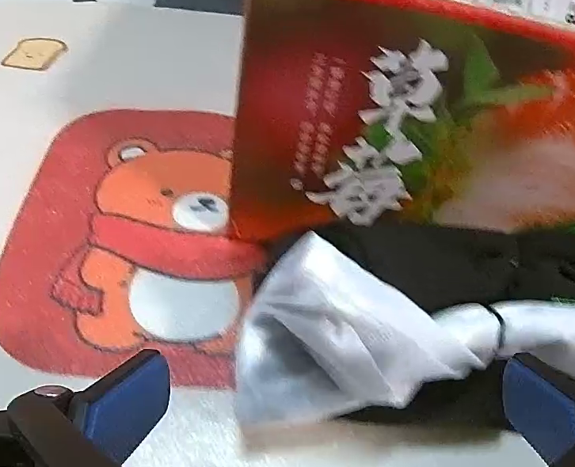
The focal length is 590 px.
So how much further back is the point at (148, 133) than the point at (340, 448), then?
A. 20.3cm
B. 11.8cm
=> B. 11.8cm
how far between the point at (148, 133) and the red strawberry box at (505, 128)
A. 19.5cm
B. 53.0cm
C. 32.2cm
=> A. 19.5cm
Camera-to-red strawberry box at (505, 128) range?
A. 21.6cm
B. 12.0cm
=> A. 21.6cm
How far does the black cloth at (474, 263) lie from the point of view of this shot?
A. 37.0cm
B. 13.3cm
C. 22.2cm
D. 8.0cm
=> C. 22.2cm
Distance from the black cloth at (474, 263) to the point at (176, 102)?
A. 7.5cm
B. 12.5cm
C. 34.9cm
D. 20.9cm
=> D. 20.9cm
